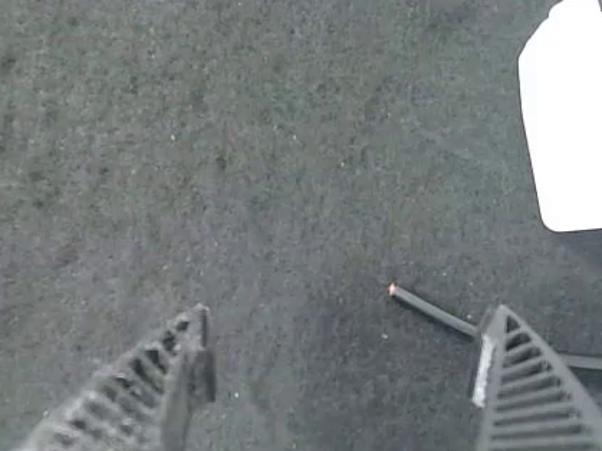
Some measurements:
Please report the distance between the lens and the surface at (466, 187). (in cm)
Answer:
16.5 centimetres
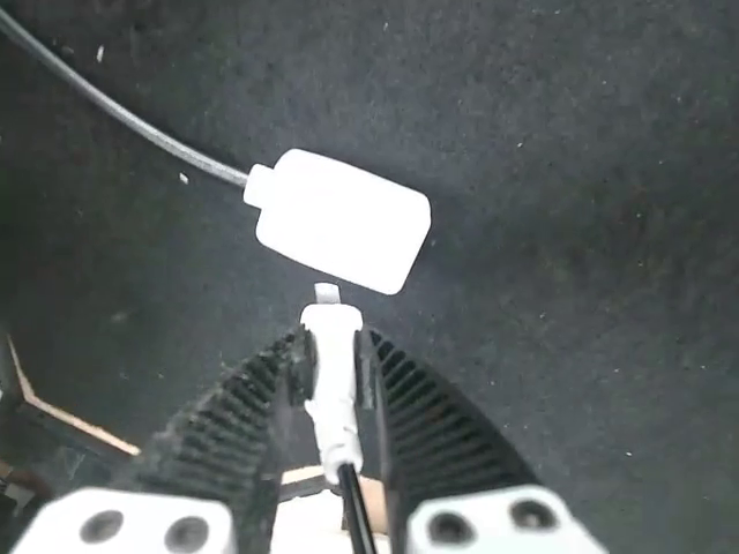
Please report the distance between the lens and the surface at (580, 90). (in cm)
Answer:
15.1 centimetres
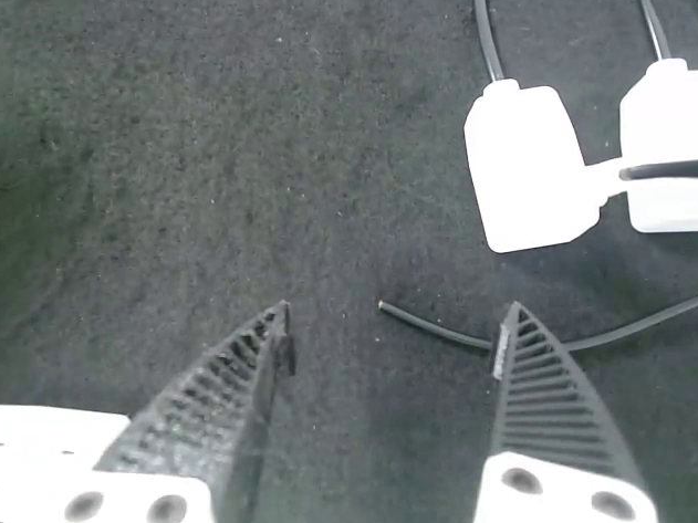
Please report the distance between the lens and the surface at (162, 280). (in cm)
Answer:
17.0 centimetres
